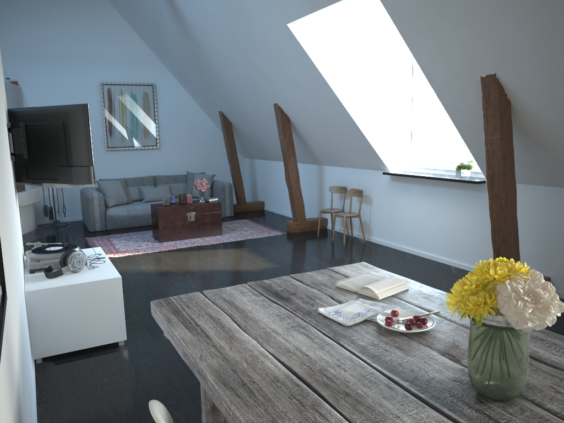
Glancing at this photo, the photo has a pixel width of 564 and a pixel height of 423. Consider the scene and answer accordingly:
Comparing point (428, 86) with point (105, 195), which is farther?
point (428, 86)

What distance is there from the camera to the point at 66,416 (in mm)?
2629

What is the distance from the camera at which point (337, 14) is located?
4.75 meters

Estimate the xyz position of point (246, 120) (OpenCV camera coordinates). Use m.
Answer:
(-0.60, -1.53, 8.21)

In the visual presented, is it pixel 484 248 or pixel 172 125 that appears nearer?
pixel 484 248

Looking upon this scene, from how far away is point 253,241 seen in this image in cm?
669

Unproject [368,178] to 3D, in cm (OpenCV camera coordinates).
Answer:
(114, -43, 643)

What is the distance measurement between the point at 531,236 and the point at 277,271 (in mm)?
2477

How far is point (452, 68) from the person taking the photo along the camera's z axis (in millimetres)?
3923

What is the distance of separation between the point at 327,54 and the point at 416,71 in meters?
5.19

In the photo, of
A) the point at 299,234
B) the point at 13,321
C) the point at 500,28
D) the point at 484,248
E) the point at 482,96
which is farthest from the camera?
the point at 299,234

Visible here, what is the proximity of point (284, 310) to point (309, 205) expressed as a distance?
5969 mm

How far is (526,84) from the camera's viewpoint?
3531 mm

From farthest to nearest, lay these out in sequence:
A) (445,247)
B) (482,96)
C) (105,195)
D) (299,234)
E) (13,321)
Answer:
(105,195) > (299,234) > (445,247) > (482,96) > (13,321)

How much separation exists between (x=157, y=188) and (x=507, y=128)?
20.1 feet

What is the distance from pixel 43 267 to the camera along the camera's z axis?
3.59m

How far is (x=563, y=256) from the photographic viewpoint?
13.6 feet

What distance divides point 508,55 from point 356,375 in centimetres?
293

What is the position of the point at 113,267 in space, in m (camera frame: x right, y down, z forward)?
(-1.26, 0.42, 3.66)

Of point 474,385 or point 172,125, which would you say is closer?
point 474,385

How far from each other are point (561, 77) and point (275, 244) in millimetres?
3987

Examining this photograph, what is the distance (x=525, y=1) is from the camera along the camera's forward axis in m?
3.05

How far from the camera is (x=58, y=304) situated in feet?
10.7
